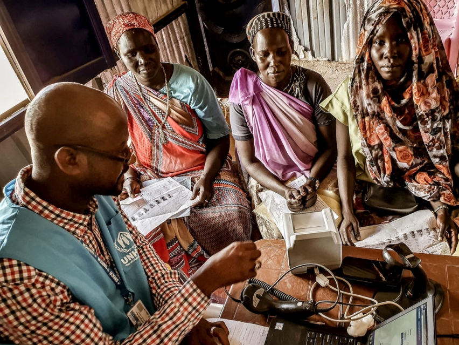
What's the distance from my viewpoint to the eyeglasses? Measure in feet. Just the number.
2.6
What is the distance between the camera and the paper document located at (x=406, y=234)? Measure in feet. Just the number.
3.7
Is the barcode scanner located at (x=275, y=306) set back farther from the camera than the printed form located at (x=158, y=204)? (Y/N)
N
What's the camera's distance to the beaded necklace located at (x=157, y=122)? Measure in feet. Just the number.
4.9
